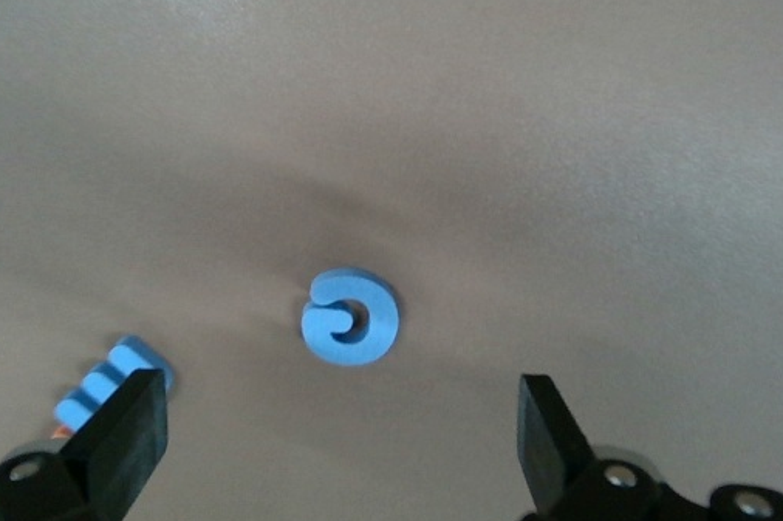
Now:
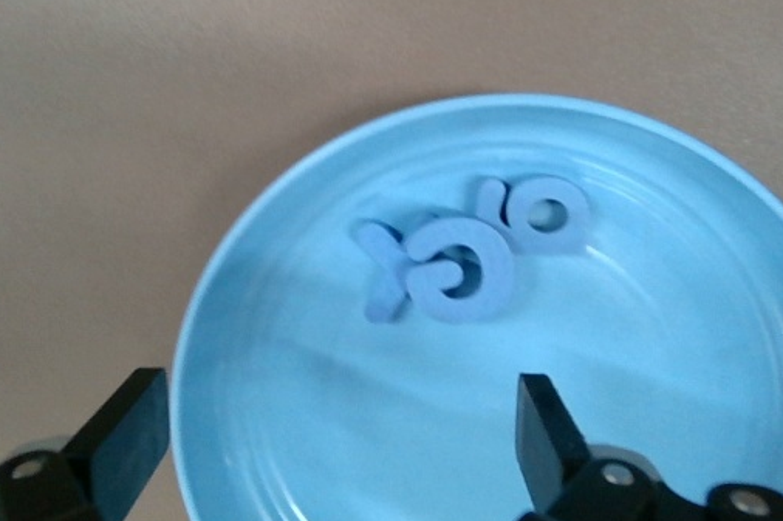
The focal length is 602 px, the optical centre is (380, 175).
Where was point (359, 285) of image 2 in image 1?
out of view
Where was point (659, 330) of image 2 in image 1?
out of view
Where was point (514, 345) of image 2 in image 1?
out of view
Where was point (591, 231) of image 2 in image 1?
out of view
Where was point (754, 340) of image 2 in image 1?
out of view
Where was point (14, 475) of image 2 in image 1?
on the gripper
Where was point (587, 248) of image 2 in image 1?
out of view
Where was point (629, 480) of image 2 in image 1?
on the gripper
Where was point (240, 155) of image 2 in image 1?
out of view
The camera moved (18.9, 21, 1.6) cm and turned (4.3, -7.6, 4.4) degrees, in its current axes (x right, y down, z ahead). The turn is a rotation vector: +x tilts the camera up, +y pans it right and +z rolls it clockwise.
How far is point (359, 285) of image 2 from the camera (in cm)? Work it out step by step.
Match in image 1: out of view, so can't triangulate
Depth ≈ 18.8 cm
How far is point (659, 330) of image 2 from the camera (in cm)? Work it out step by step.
Match in image 1: out of view, so can't triangulate
Depth ≈ 17.8 cm
